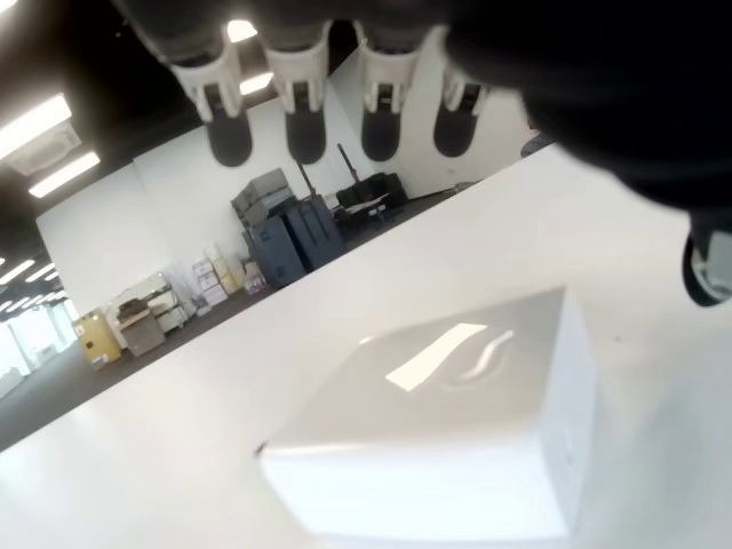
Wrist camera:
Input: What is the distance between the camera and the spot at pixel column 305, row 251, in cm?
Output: 491.1 cm
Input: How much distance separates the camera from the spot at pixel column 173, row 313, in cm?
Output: 554.9 cm
